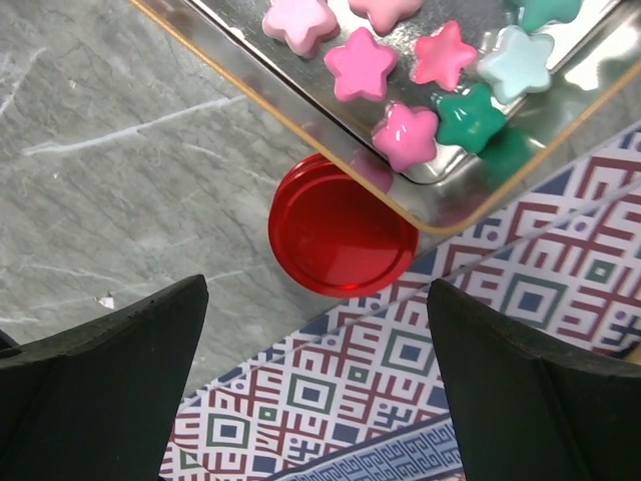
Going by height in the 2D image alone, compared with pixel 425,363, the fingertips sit higher.
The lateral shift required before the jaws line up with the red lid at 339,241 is 1.0 cm right.
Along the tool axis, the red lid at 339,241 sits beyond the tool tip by 2.2 cm.
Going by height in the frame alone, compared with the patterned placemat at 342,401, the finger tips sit higher.
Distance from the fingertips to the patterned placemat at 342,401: 10.1 cm.
